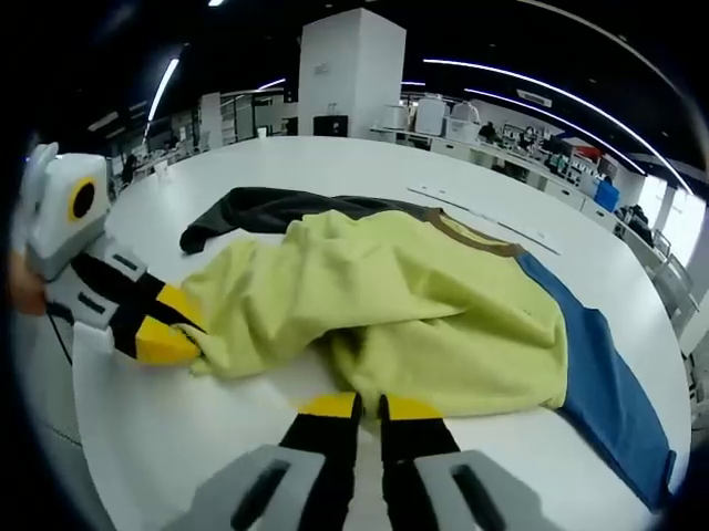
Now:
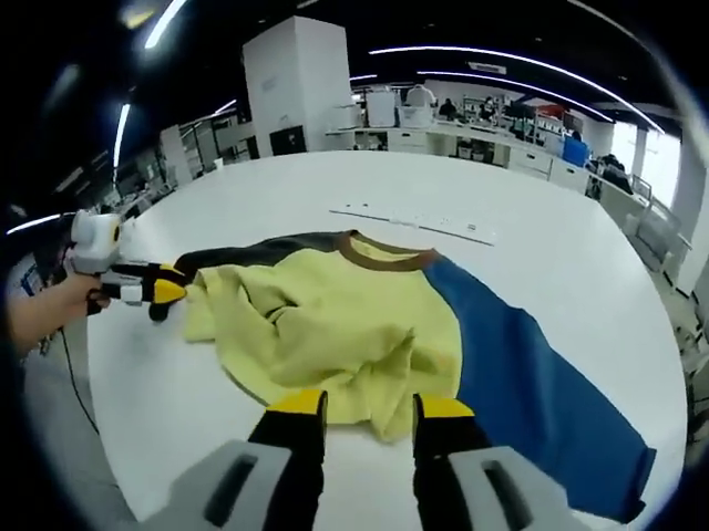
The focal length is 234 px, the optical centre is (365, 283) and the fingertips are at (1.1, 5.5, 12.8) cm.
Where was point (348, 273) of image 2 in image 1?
[448, 244]
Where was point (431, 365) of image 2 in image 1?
[541, 341]
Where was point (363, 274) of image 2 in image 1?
[463, 249]
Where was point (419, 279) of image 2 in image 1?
[514, 265]
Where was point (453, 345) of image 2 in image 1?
[559, 328]
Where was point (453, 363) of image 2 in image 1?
[561, 343]
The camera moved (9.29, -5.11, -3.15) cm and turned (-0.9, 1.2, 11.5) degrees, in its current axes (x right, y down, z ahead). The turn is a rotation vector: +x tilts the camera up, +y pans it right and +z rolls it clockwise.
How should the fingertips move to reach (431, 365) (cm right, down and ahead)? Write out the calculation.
In image 1: (541, 341)
Lens distortion: too large to triangulate
Depth by eye: about 17.0 cm
Right of the camera: about 5.2 cm
Down from the camera: about 6.4 cm
From the fingertips = (right, down, depth) - fingertips = (5.2, 6.4, 17.0) - (1.1, 5.5, 12.8) = (4.1, 0.9, 4.2) cm
Between the fingers? no
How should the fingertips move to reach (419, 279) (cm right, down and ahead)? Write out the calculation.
In image 1: (514, 265)
Lens distortion: too large to triangulate
Depth by eye: about 25.3 cm
Right of the camera: about 6.0 cm
Down from the camera: about -0.5 cm
From the fingertips = (right, down, depth) - fingertips = (6.0, -0.5, 25.3) - (1.1, 5.5, 12.8) = (4.9, -6.0, 12.5) cm
Between the fingers? no
